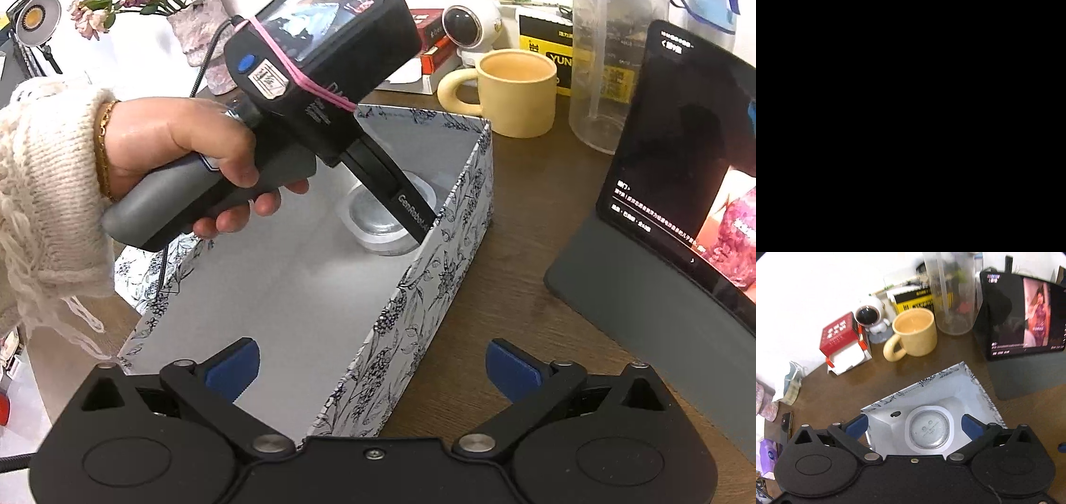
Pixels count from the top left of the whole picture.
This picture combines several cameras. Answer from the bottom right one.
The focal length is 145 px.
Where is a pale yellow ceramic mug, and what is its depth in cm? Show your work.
Position in the image: (914, 335)
Edges: (890, 337), (936, 328)
Apparent span = √((936 − 890)² + (337 − 328)²) = 47 px
True span ≈ 9.7 cm
Distance = focal length × true span ÷ apparent span = 145 × 9.7 ÷ 47 = 29.9 cm
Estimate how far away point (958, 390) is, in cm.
23.6
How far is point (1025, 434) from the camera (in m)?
0.069
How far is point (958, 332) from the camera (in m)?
0.335
